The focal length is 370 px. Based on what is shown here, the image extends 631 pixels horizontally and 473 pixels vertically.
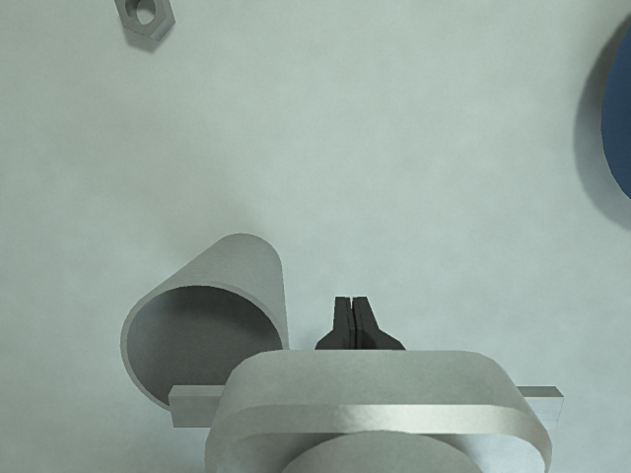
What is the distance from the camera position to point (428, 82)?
0.227 metres

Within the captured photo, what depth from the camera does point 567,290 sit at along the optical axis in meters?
0.274

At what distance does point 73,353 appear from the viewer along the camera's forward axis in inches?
11.45

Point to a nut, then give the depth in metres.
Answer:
[151, 29], 0.205 metres

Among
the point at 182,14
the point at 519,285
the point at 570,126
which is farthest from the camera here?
the point at 519,285

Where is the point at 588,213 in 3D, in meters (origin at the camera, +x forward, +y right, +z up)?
(0.254, 0.189, 0.016)

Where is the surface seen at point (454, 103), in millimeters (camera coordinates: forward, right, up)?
(231, 87, 83)

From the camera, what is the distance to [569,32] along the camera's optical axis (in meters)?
0.218

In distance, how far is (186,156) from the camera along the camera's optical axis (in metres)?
0.241

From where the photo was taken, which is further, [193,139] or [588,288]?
[588,288]

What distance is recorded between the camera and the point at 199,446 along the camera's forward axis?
32.3 cm

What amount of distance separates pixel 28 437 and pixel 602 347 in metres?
0.486

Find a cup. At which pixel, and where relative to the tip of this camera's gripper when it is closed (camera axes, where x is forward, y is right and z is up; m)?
(207, 318), offset (0.067, -0.088, -0.015)

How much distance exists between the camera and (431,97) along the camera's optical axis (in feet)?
0.752

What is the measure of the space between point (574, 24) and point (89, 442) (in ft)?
1.567

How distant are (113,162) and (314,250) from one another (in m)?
0.146

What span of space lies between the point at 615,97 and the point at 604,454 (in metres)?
0.310

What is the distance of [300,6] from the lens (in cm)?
21.3

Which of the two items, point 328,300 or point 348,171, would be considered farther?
point 328,300
